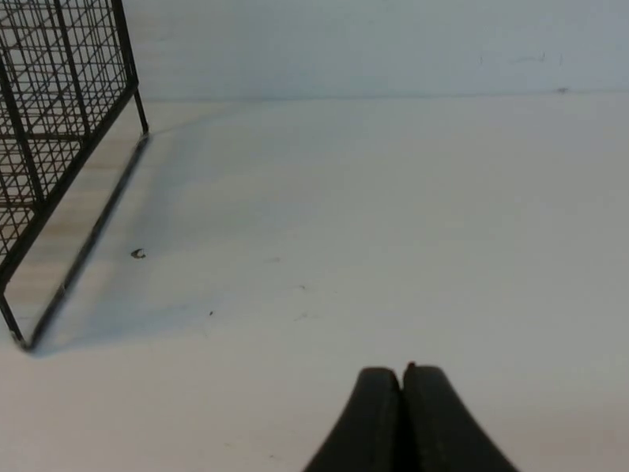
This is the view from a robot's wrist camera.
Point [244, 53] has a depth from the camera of 63 centimetres.
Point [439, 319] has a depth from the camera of 39 centimetres.
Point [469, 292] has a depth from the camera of 41 centimetres.
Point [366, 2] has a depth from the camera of 59 centimetres.
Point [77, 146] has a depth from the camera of 52 centimetres.
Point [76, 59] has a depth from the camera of 56 centimetres.
